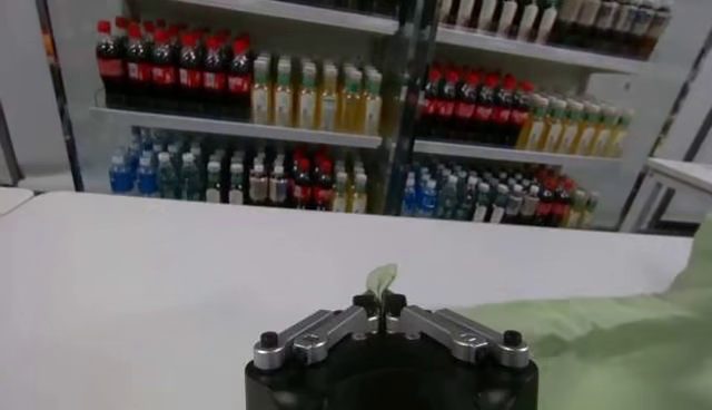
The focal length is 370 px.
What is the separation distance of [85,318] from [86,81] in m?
1.040

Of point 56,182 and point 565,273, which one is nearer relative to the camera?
point 565,273

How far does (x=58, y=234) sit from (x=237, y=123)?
0.784 metres

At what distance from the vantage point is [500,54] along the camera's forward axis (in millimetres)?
1487

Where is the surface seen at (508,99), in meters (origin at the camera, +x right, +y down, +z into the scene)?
(0.528, -0.384, 1.286)

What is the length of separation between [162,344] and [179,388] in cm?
4.8

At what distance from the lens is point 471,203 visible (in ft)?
4.668

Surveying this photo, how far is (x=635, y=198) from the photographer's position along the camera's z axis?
1478mm

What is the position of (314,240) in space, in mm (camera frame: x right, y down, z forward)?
(-60, 42, 486)

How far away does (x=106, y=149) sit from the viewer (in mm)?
1201

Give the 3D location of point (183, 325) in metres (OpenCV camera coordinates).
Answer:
(-0.162, 0.107, 0.333)

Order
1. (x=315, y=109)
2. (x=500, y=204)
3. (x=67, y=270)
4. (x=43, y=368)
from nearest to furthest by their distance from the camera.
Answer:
(x=43, y=368), (x=67, y=270), (x=315, y=109), (x=500, y=204)

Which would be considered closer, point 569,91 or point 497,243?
point 497,243

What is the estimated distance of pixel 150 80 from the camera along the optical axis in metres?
1.074

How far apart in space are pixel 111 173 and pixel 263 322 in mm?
1086

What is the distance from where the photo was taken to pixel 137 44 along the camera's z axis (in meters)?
1.041

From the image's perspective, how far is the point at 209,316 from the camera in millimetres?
348

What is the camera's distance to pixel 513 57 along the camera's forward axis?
59.43 inches

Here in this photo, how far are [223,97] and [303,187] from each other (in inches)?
15.12

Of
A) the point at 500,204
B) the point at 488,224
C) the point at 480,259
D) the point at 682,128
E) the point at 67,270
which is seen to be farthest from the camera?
the point at 682,128

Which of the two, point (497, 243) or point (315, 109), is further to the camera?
point (315, 109)

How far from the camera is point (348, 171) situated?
4.588 ft

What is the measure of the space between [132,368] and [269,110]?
987 mm
